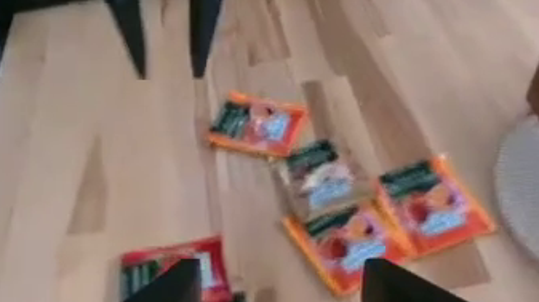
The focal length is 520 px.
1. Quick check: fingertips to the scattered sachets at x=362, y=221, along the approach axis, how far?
0.253 metres from the fingertips.
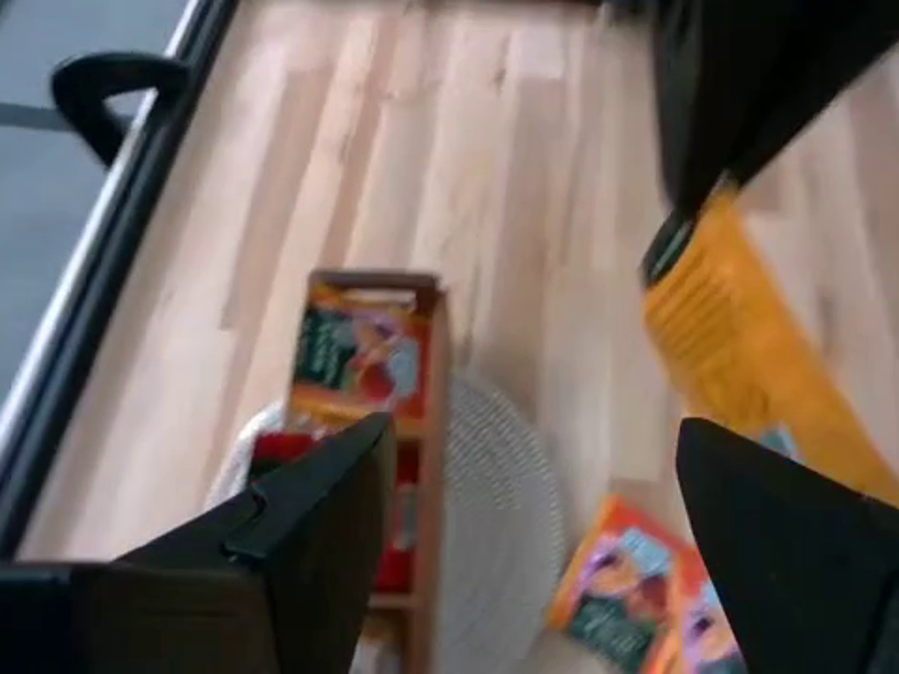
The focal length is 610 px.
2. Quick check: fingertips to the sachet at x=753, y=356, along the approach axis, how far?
0.017 metres from the fingertips.
